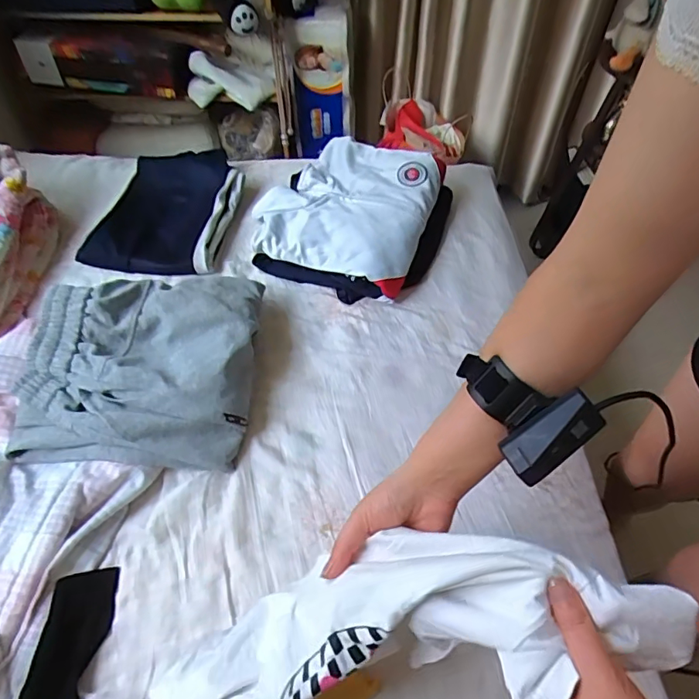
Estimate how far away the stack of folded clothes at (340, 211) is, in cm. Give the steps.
Edge pixels: (252, 214), (449, 214)
Actual size ≈ 35.2 cm
Size in the image = 449 − 252 = 197 px
Focal length ≈ 480 px
Depth = focal length × actual size ÷ size in the image = 480 × 35.2 ÷ 197 = 85.8 cm
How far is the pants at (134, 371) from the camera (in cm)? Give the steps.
Edge pixels: (21, 375), (254, 375)
Actual size ≈ 31.9 cm
Size in the image = 254 − 21 = 233 px
Depth = focal length × actual size ÷ size in the image = 480 × 31.9 ÷ 233 = 65.7 cm
